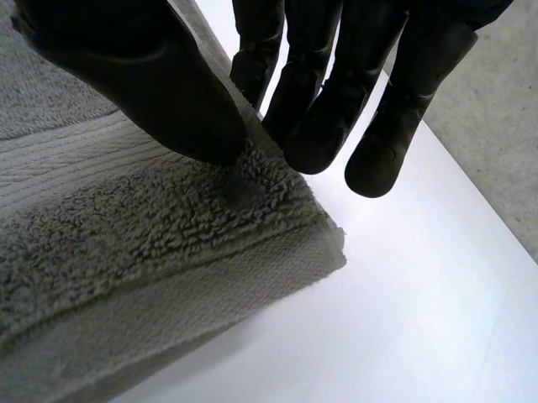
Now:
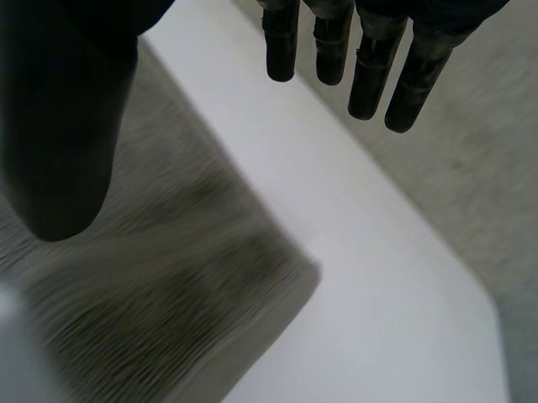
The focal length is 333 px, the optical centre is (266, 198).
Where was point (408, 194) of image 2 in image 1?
[474, 176]
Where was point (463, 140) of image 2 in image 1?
out of view
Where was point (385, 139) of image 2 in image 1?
[452, 111]
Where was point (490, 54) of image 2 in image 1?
out of view
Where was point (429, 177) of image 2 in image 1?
[504, 157]
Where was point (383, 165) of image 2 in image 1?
[447, 141]
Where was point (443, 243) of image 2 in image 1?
[513, 237]
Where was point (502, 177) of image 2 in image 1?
out of view
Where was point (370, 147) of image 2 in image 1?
[433, 120]
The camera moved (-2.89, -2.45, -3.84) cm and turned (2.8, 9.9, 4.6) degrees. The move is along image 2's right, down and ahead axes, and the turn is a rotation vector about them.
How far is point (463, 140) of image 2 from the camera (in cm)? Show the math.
In image 1: out of view, so can't triangulate
Depth by eye: about 56.6 cm
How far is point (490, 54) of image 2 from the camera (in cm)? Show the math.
In image 1: out of view, so can't triangulate
Depth by eye: about 51.7 cm
